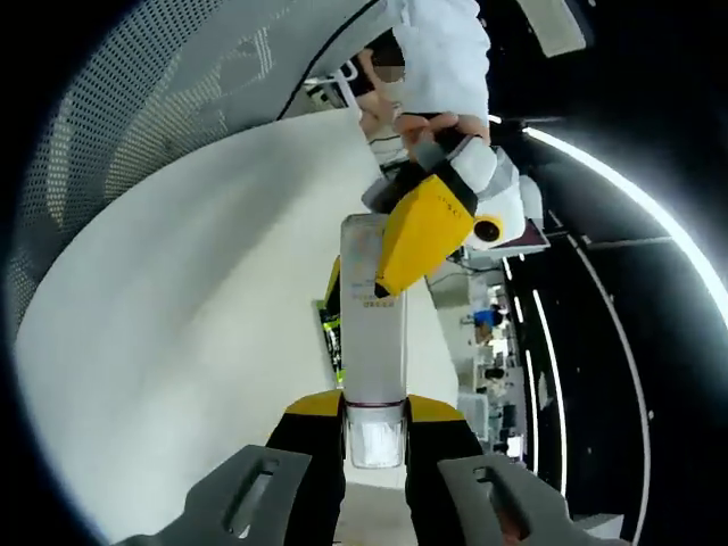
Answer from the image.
Input: The green sachet seen at (x=332, y=330): more than 50 cm from the lens or not? Return a boolean.
Output: False
Input: The tabletop seen at (x=204, y=295): more than 20 cm from the lens or not? Return a boolean.
Output: False
Input: The surface at (x=314, y=391): more than 50 cm from the lens or not? Return a boolean.
Output: False
Input: The surface at (x=529, y=400): more than 190 cm from the lens or not? Return a boolean.
Output: True
